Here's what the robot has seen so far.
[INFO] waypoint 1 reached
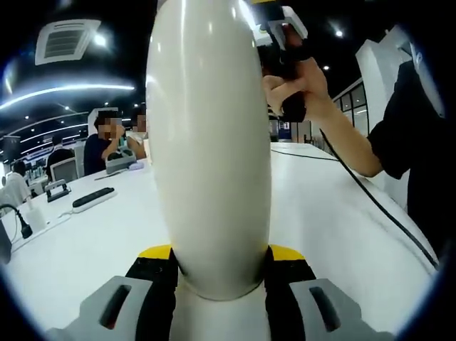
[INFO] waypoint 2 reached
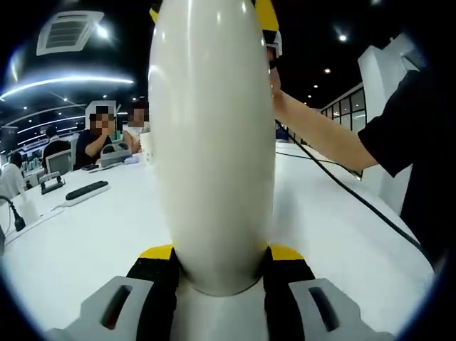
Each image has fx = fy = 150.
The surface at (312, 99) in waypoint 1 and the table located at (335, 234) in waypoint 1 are 16.7 cm apart.
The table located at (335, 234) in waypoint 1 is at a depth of 12.1 cm.
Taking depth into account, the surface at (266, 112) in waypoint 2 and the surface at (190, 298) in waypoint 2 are 11.9 cm apart.
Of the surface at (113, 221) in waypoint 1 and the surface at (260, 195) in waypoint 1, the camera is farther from the surface at (113, 221) in waypoint 1.
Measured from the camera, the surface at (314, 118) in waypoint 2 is 24.0 cm away.
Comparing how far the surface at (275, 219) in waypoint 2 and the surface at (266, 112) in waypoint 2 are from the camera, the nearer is the surface at (266, 112) in waypoint 2.
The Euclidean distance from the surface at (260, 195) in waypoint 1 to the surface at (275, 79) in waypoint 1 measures 14.4 cm.
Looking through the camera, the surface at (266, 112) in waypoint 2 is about 6.0 cm away.
